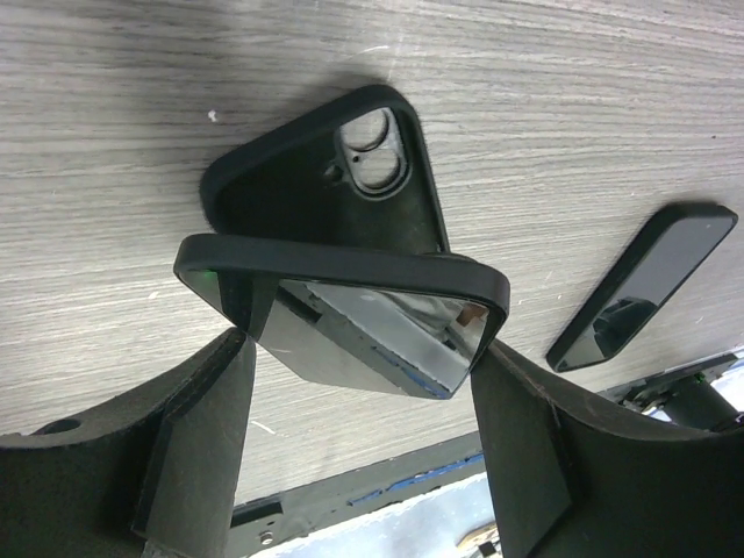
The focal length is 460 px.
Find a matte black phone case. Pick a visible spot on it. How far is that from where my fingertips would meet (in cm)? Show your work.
Where the fingertips would meet: pixel (362, 337), depth: about 14.9 cm
Matte black phone case: pixel (270, 188), depth: about 14.6 cm
Ahead = object depth - fingertip depth = 14.6 - 14.9 = -0.3 cm
Right of the fingertips: about -3.0 cm
Down from the fingertips: about -4.8 cm
Straight-line distance = sqrt(ahead^2 + right^2 + down^2) = sqrt((-0.3)^2 + (-3.0)^2 + (-4.8)^2) = 5.7 cm
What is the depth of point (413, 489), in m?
0.446
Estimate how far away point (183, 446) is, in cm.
8.1
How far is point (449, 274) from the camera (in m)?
0.089
